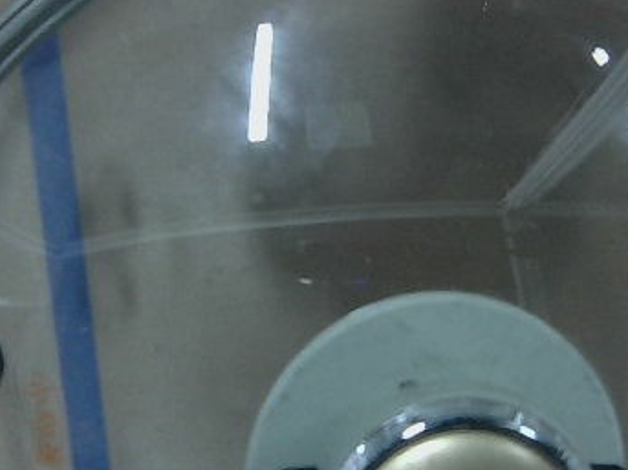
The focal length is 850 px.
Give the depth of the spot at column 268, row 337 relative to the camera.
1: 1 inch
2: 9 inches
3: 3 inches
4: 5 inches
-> 2
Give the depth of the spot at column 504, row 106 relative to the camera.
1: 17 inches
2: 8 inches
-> 2
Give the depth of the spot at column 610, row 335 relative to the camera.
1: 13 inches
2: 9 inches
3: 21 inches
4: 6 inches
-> 2
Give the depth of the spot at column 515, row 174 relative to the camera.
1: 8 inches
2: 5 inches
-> 1
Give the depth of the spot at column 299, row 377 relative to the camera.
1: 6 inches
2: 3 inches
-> 1
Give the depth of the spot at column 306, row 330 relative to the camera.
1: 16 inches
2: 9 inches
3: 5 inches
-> 2
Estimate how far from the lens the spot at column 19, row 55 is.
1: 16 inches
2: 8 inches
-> 2
